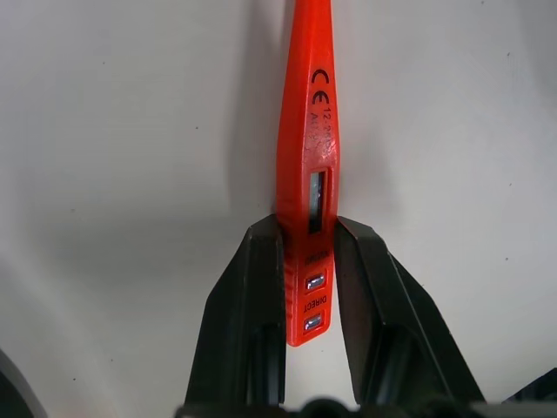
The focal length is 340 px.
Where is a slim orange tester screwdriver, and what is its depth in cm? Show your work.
Pixel: (307, 166)
Edge pixels: (275, 172), (338, 173)
Apparent span = sqrt((338 - 275)^2 + (173 - 172)^2) = 63 px
Real span ≈ 1.6 cm
Depth = focal length * real span / apparent span = 340 * 1.6 / 63 = 8.6 cm
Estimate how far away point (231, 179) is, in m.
0.094
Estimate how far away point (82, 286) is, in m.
0.094
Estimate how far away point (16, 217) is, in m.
0.084
